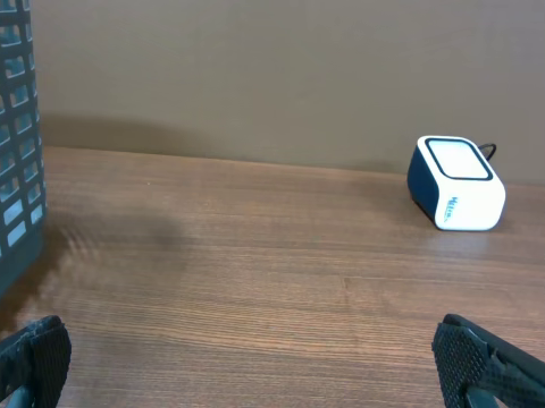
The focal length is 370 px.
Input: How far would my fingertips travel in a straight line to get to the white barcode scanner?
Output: 43.8 centimeters
